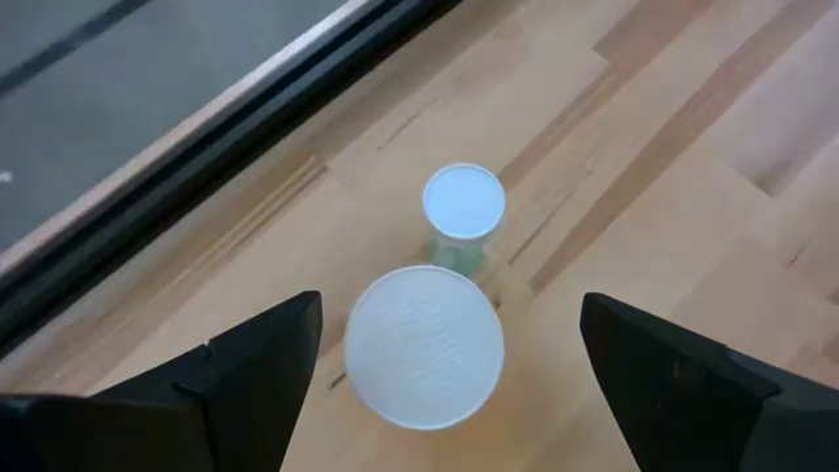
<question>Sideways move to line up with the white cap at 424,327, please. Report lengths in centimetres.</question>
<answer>1.0 cm left.</answer>
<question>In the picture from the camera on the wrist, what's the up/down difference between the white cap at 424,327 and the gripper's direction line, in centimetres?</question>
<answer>0.7 cm down.</answer>
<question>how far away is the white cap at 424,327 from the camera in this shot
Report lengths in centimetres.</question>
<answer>11.7 cm.</answer>
